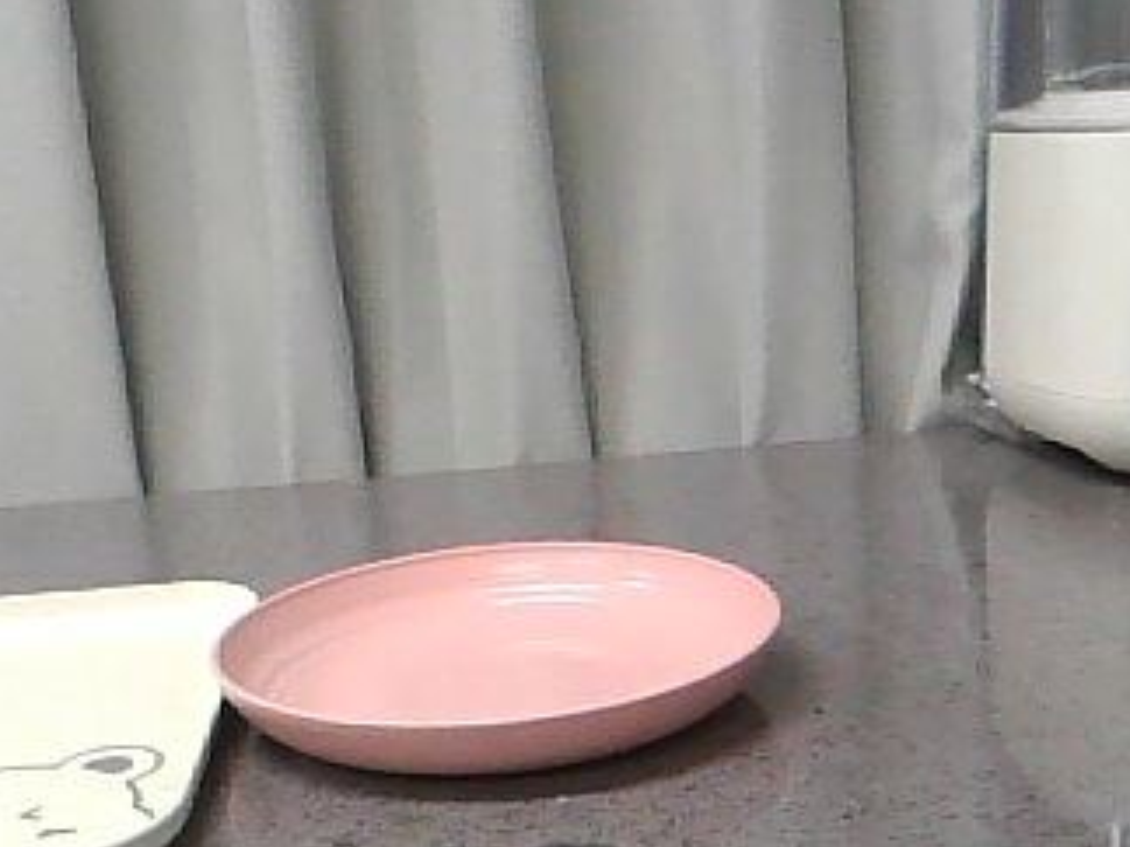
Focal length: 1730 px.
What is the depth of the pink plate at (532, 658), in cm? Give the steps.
Physical size ≈ 18.9 cm
Opposite edges: (218, 658), (757, 658)
Size in pixels = 757 − 218 = 539 px
Distance = focal length × physical size ÷ size in pixels = 1730 × 18.9 ÷ 539 = 60.7 cm
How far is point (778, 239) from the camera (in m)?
0.952
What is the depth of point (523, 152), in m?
0.929
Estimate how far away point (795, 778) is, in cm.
52.3
